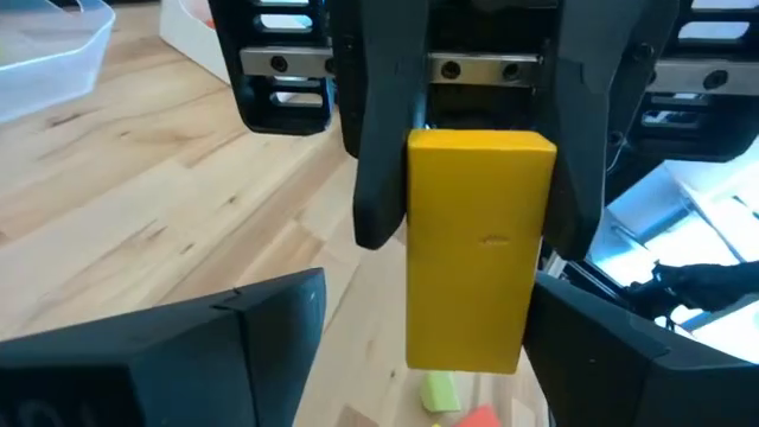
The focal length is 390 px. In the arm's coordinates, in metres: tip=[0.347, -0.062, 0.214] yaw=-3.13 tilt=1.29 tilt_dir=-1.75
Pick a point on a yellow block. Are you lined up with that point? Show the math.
Yellow block: pixel (482, 248)
Spot straight below the gripper: (418, 284)
Error right in the picture: about -0.004 m
Error up in the picture: about -0.011 m (measured in the arm's xy plane; from this camera angle, the point appears above the landing spot)
Picture right, in the arm's axes = (cos(yaw), sin(yaw)) = (cos(-3.13), sin(-3.13)) = (-1.000, -0.012)
Picture up, in the arm's axes = (-sin(yaw), cos(yaw)) = (0.012, -1.000)
Move = error right * picture right + error up * picture up = -0.004 * (-1.000, -0.012) + (-0.011) * (0.012, -1.000) = (0.004, 0.011) m
Goal = tip + move = (0.347, -0.062) + (0.004, 0.011) = (0.351, -0.051) m
Distance to move = sqrt(0.004^2 + 0.011^2) = 0.012 m
Lined up (within 0.02 m)? 0.012 < 0.02, so yes
